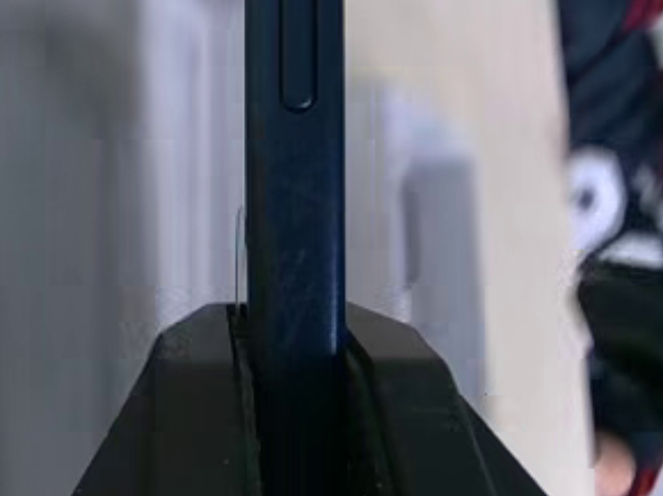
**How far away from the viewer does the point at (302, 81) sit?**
It's about 8 centimetres away.

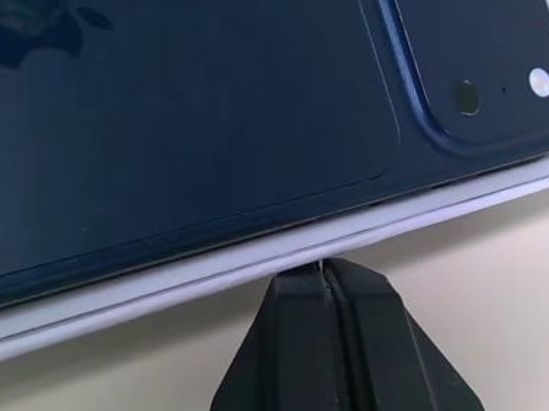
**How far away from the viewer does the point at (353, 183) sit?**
It's about 10 centimetres away.

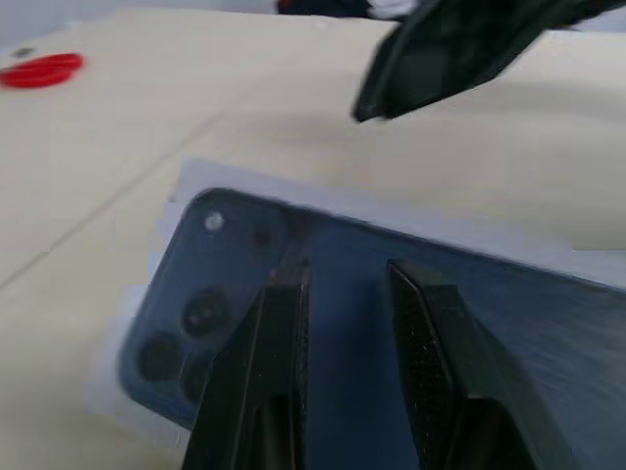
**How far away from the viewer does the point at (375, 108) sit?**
It's about 13 centimetres away.

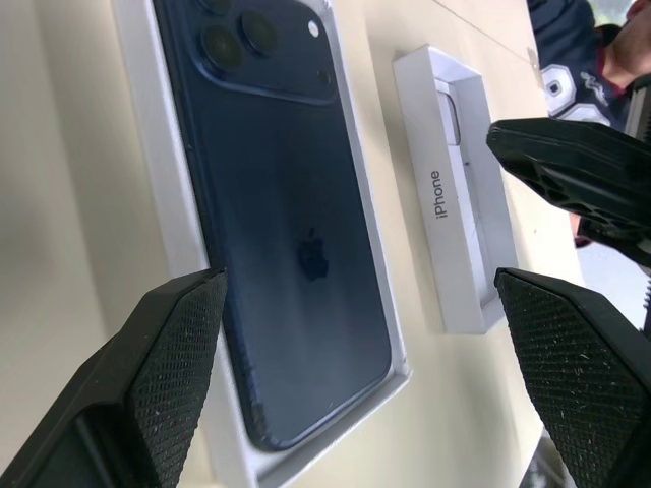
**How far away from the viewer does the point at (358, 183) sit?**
It's about 18 centimetres away.

